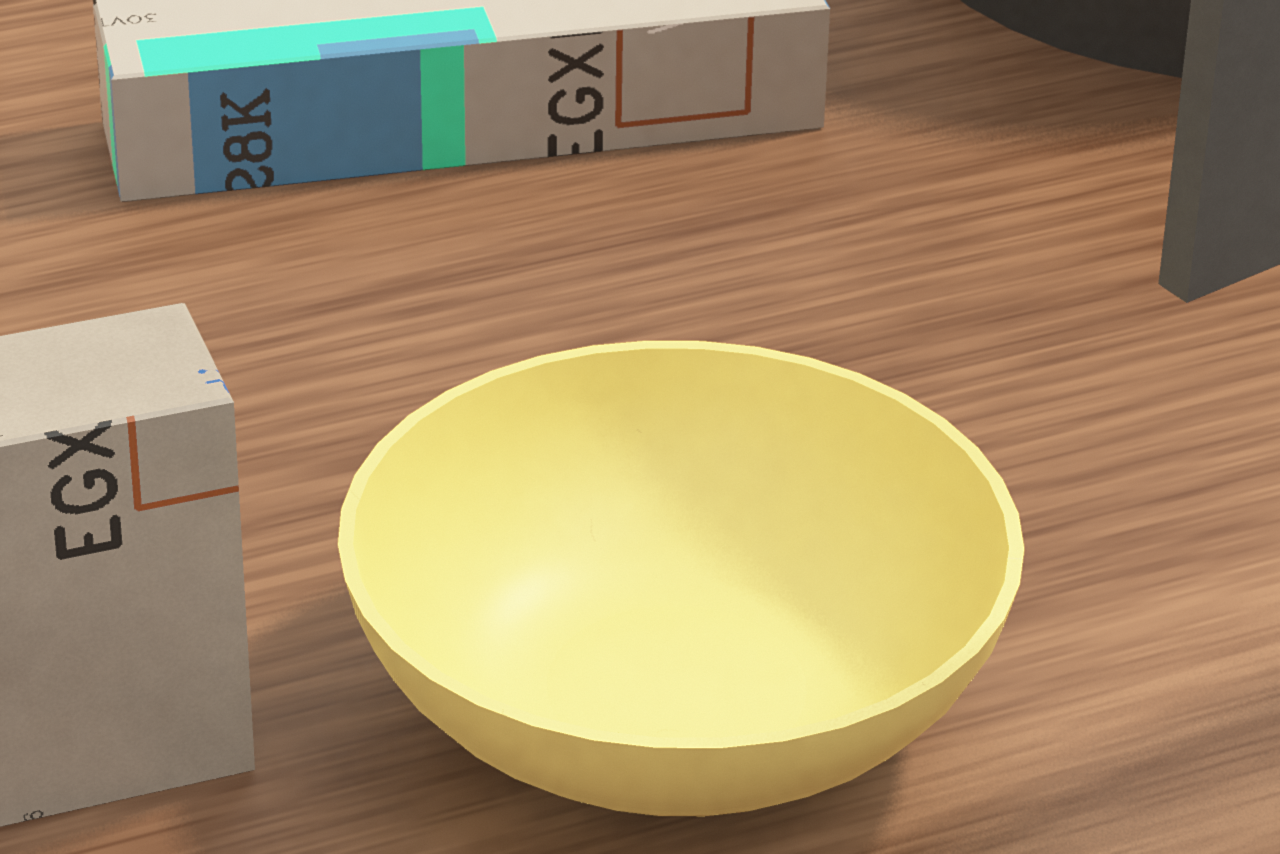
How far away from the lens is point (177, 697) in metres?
0.720

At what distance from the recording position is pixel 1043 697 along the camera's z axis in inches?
30.00

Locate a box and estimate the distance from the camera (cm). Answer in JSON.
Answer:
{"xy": [437, 83], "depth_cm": 92.0}

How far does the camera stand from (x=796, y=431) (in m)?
0.788

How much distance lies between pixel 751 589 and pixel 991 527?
0.063m

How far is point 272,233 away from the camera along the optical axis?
0.908 m

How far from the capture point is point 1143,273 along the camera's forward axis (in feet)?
2.952

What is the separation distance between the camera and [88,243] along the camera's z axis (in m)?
0.903

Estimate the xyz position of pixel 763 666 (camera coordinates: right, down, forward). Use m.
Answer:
(0.026, 0.050, 0.762)

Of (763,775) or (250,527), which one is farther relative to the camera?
(250,527)

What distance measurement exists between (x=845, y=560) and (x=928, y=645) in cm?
3.7

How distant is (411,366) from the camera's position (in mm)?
860

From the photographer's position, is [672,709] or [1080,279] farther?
[1080,279]

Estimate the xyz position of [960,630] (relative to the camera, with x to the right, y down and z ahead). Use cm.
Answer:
(6.6, 4.2, 74.3)

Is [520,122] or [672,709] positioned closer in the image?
[672,709]

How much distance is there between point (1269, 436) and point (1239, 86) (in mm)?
195

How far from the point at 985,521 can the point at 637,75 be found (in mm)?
226

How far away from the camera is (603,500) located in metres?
0.790
